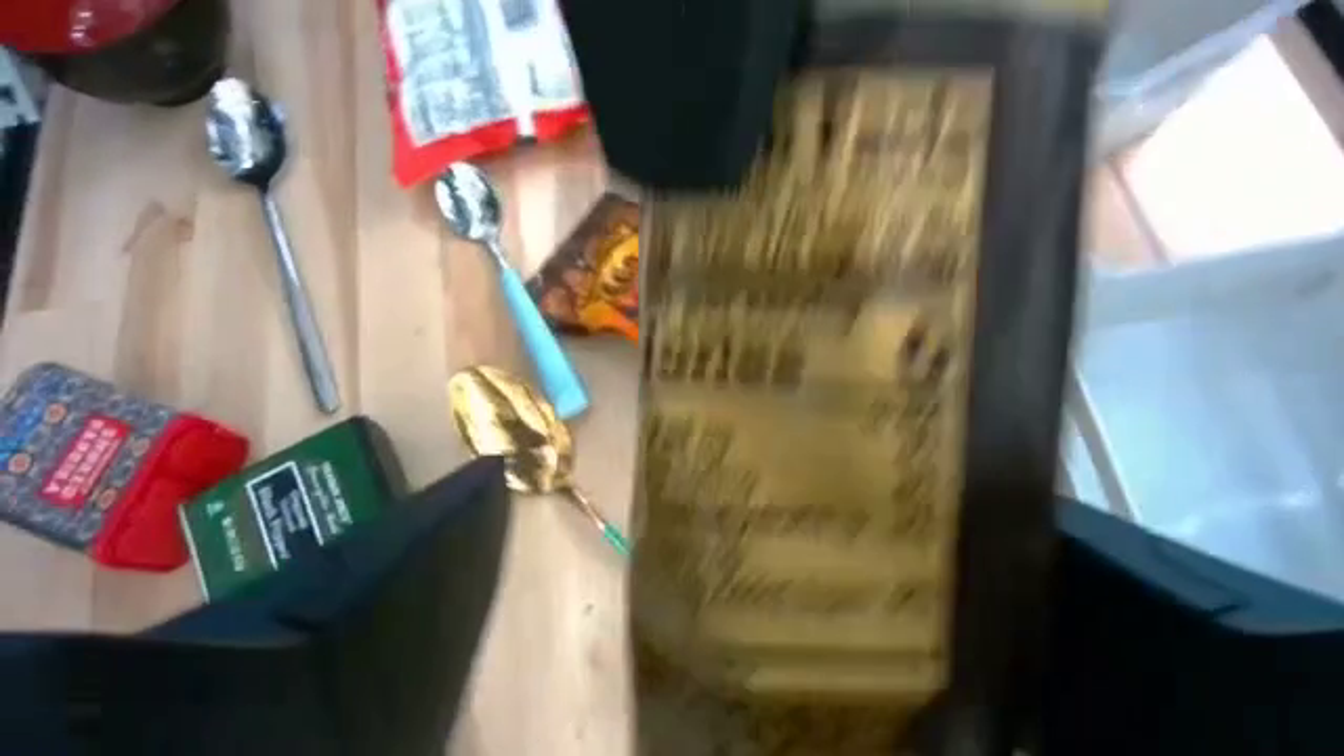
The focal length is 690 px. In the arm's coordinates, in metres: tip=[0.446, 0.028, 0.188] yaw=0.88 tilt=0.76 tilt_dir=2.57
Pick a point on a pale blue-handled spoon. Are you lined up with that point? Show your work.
Pale blue-handled spoon: pixel (465, 190)
Going straight down, the gripper lands at: (734, 489)
Error right in the image ≈ -0.135 m
Error up in the image ≈ 0.196 m
Image right, in the arm's axes = (cos(yaw), sin(yaw)) = (cos(0.88), sin(0.88)) = (0.637, 0.771)
Image up, in the arm's axes = (-sin(yaw), cos(yaw)) = (-0.771, 0.637)
Move = error right * image right + error up * image up = -0.135 * (0.637, 0.771) + 0.196 * (-0.771, 0.637) = (-0.237, 0.021) m
New position = tip + move = (0.446, 0.028) + (-0.237, 0.021) = (0.209, 0.049) m
Distance to move = sqrt((-0.237)^2 + 0.021^2) = 0.238 m
Lined up (within 0.02 m)? 0.238 >= 0.02, so no
